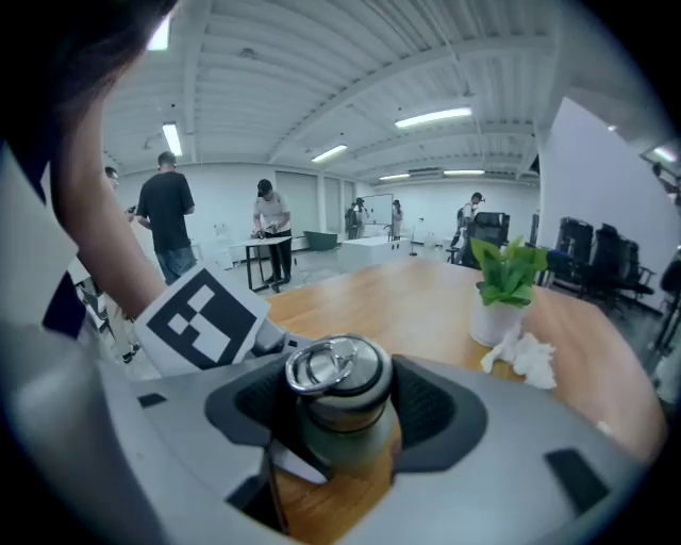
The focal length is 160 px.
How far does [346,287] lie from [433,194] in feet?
18.287

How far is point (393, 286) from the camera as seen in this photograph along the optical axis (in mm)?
477

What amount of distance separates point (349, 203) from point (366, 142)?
226.8 centimetres

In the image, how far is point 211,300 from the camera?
3.16 inches

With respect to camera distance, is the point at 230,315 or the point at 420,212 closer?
the point at 230,315

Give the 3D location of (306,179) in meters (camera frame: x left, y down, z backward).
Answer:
(1.068, -2.895, -4.425)

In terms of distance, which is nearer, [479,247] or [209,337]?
[209,337]

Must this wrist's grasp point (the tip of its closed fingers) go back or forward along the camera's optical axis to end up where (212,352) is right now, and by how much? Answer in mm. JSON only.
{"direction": "back", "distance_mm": 37}

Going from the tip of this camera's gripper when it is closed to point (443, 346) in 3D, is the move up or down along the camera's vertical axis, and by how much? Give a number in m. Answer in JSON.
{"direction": "down", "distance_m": 0.070}

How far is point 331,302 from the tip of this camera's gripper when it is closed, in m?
0.295

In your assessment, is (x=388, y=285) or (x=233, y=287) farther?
(x=388, y=285)

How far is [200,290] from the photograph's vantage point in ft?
0.252

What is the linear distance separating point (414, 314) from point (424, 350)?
0.110 meters

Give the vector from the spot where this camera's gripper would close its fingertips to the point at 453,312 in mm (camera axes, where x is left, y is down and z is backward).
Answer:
(-266, 36, -217)

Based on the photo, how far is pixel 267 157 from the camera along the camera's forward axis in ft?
11.038

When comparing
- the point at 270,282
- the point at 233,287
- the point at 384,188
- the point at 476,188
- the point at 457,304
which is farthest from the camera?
the point at 384,188

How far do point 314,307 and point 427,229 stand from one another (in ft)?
17.934

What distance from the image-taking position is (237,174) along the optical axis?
3119 mm

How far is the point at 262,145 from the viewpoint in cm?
283.7

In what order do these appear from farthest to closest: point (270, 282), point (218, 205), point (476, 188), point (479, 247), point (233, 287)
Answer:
point (476, 188)
point (218, 205)
point (270, 282)
point (479, 247)
point (233, 287)

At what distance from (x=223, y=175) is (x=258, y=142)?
1123 millimetres

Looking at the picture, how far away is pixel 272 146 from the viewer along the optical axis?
2985 millimetres

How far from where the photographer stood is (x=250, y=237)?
361.1 cm

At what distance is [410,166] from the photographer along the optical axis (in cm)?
402.9

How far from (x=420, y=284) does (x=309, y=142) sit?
400.7cm

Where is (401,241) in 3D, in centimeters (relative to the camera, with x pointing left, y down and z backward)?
(-118.4, -65.4, -303.5)

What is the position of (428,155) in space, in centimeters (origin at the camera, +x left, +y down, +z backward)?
(-235.8, -323.1, -348.6)
